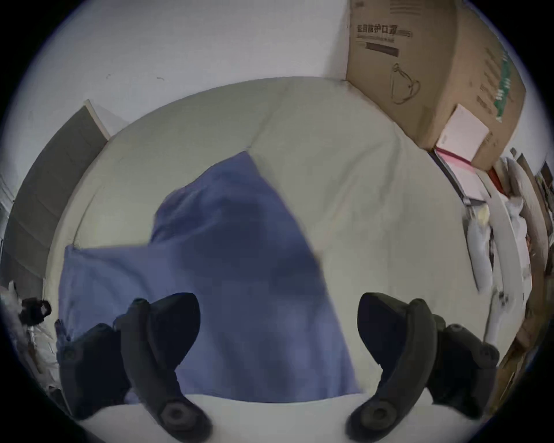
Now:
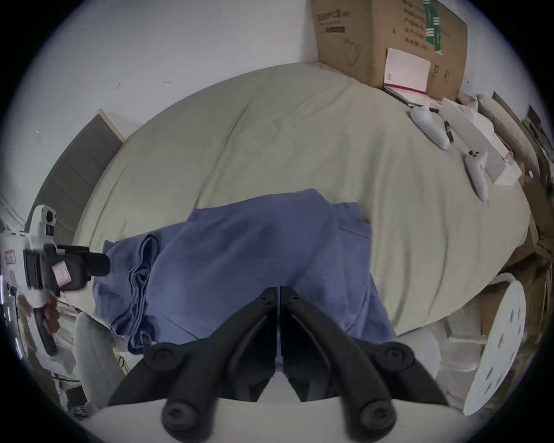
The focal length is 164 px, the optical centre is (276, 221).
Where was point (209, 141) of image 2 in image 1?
[171, 243]
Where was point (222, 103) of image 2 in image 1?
[207, 135]
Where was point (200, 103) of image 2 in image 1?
[184, 120]
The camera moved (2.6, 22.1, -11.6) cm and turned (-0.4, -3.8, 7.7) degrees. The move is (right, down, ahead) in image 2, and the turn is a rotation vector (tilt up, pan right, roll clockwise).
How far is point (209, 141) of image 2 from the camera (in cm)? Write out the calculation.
Same point in image 1: (171, 243)
Lens distortion: too large to triangulate
Estimated depth ≈ 31.2 cm
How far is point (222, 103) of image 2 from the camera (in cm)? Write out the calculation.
Same point in image 1: (207, 135)
Lens distortion: too large to triangulate
Estimated depth ≈ 43.3 cm
